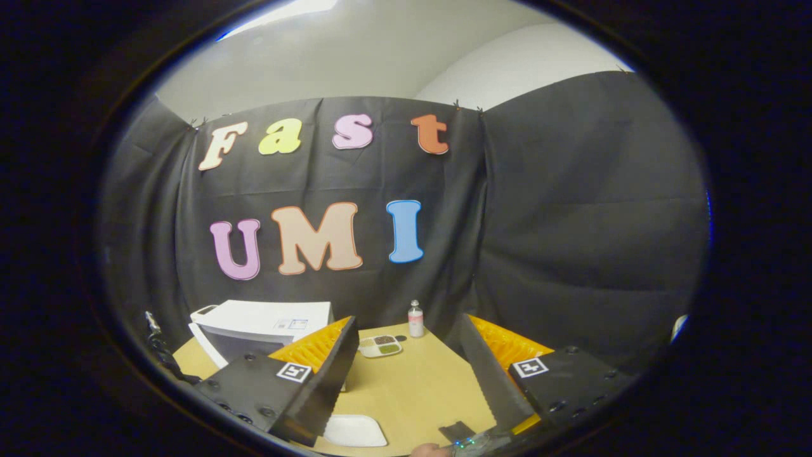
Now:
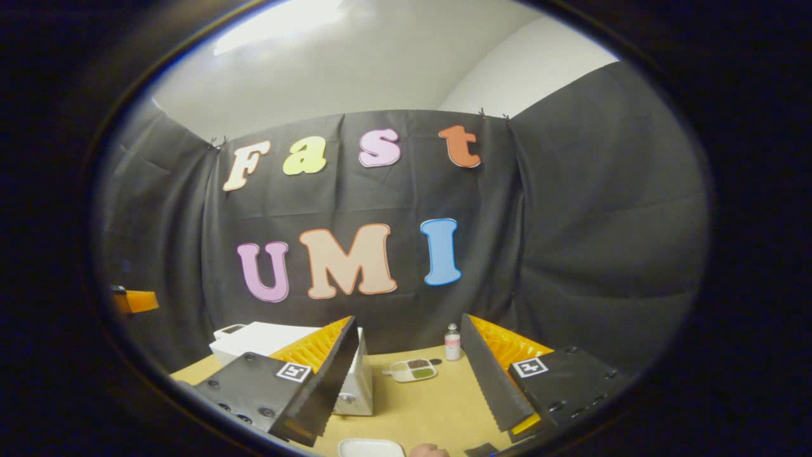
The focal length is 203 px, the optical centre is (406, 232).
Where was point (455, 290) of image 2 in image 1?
[417, 268]
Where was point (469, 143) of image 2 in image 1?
[439, 132]
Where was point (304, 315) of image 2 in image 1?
[274, 291]
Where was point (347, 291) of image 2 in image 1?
[316, 266]
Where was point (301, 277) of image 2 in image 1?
[272, 253]
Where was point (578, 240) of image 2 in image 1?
[536, 226]
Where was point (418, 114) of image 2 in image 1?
[393, 102]
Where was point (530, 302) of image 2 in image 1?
[489, 283]
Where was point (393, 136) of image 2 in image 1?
[367, 121]
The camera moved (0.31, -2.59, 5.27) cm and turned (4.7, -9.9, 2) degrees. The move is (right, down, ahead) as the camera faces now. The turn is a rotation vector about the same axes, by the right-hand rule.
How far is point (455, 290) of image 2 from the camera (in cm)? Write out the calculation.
Same point in image 1: (417, 268)
Lens distortion: too large to triangulate
Depth ~ 86.3 cm
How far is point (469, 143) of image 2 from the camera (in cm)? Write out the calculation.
Same point in image 1: (439, 132)
Lens distortion: too large to triangulate
Depth ~ 93.7 cm
